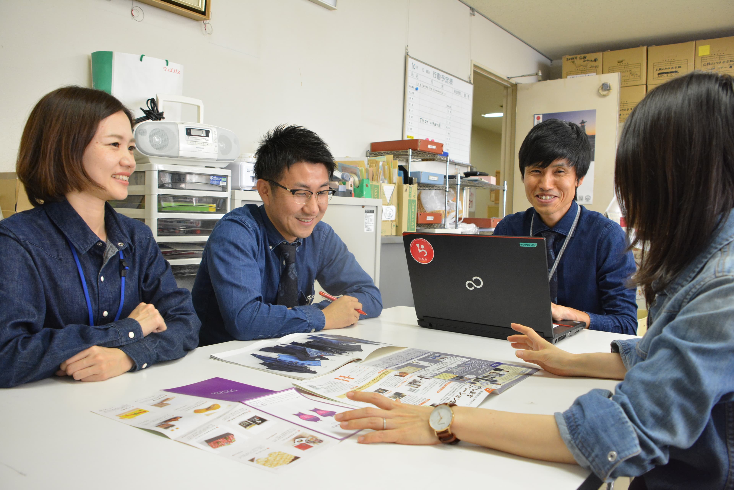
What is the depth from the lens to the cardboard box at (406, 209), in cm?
328.9
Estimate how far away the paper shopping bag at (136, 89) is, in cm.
206.1
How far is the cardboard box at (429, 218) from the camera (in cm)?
361.9
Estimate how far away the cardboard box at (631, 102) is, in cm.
520.3
